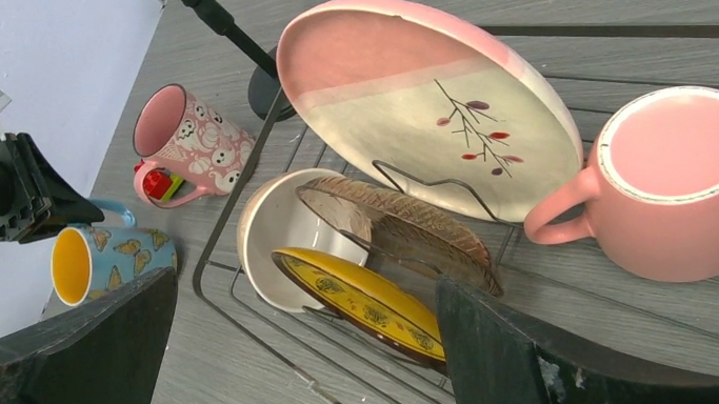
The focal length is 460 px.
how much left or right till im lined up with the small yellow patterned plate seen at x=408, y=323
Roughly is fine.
Right: 6 centimetres.
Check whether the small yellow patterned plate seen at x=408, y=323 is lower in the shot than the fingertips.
Yes.
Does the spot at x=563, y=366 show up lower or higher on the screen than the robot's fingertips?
Lower.
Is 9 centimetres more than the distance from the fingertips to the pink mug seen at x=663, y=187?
No.
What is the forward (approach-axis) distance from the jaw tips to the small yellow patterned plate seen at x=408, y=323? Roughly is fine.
About 5 centimetres.
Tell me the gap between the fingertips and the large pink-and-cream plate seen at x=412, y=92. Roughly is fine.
About 17 centimetres.
